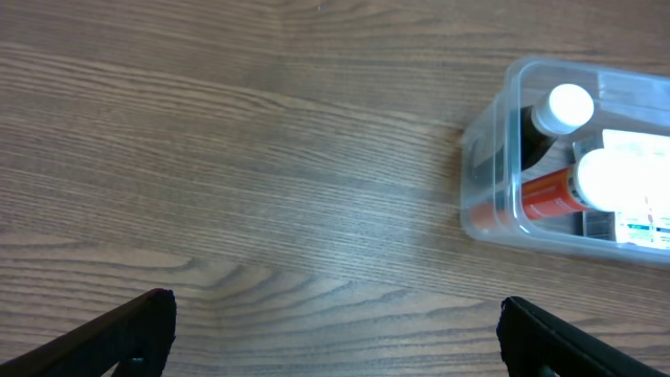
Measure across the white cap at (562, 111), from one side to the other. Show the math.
Physical size ≈ 2.8 cm
Edge pixels: (550, 92), (575, 129)
Size in the image = √((575 − 550)² + (129 − 92)²) = 45 px
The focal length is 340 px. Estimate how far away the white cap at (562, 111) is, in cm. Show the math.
Distance from the camera = focal length × physical size / size in the image = 340 × 2.8 / 45 = 21.2 cm
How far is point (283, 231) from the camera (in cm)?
29.2
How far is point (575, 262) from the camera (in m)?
0.312
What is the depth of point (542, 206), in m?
0.214
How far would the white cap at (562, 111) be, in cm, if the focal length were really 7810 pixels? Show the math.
Distance from the camera = focal length × physical size / size in the image = 7810 × 2.8 / 45 = 486.0 cm
